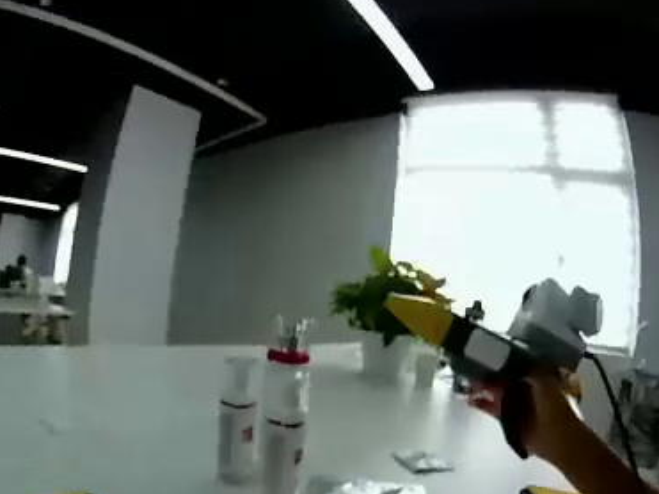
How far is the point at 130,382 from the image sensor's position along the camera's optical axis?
23.67 inches

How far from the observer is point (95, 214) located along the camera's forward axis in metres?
2.45

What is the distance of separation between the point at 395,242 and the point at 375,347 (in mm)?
1639

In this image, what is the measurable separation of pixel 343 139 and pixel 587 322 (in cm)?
294.7

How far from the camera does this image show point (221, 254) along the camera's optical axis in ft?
11.66

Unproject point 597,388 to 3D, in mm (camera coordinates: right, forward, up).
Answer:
(1573, 1662, -704)

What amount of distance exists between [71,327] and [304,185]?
2.21m

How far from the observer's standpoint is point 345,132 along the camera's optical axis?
305.1 cm

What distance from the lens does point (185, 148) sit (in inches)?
117.68

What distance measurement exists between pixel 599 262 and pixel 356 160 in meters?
1.91

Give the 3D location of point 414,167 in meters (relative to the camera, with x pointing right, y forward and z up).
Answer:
(0.618, 2.677, 0.589)

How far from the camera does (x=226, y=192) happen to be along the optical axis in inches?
146.24

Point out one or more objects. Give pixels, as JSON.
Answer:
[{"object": "windows", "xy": [521, 214]}]

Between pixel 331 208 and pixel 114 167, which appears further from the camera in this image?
pixel 331 208

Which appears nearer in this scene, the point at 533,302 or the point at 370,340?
the point at 533,302

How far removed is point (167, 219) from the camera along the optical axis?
2.83 meters

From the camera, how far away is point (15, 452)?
238 millimetres

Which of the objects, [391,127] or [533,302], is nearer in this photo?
[533,302]
